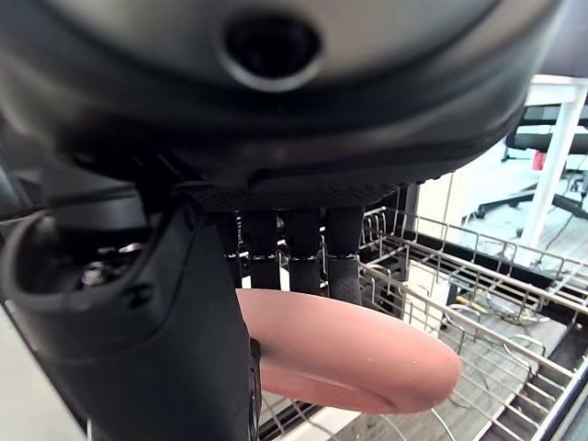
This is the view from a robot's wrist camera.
<question>How far does the camera sit from the point at x=200, y=85?
A: 5 centimeters B: 9 centimeters</question>
<answer>A</answer>
<question>How far does the camera sit from the point at x=516, y=97?
A: 15 centimeters B: 6 centimeters C: 9 centimeters</question>
<answer>B</answer>
<question>How far does the camera sit from the point at x=247, y=119?
A: 3 centimeters B: 5 centimeters C: 9 centimeters</question>
<answer>B</answer>
<question>How far does the camera sit from the point at x=260, y=365?
A: 22 centimeters B: 11 centimeters</question>
<answer>B</answer>
